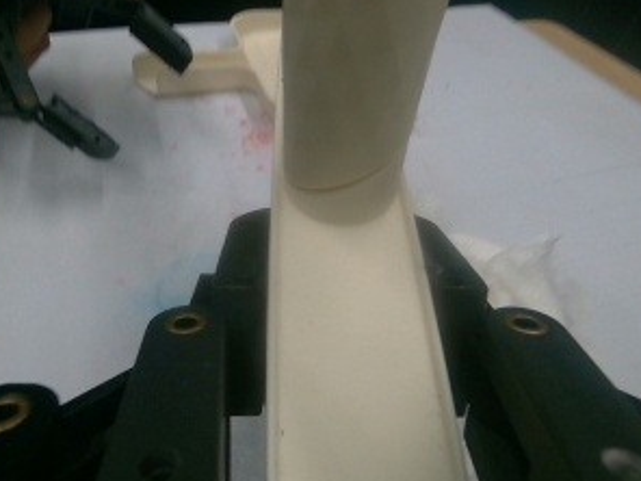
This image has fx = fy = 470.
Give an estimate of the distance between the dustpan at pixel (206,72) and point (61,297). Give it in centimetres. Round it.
19 centimetres
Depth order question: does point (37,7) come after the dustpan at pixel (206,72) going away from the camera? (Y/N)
N
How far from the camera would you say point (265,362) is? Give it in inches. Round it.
3 inches
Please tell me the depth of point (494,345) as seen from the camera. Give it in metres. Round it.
0.07 metres
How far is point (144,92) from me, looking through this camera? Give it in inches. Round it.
13 inches
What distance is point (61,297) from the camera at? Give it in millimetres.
211 millimetres
